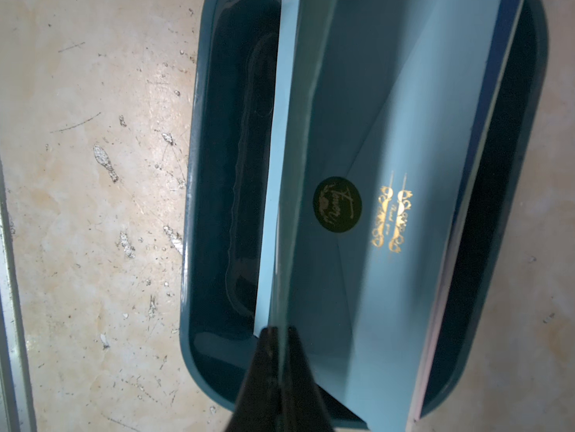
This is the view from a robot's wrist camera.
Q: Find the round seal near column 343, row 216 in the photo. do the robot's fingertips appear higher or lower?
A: lower
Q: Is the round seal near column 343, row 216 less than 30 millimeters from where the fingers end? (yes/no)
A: no
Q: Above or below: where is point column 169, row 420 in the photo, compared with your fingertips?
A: below
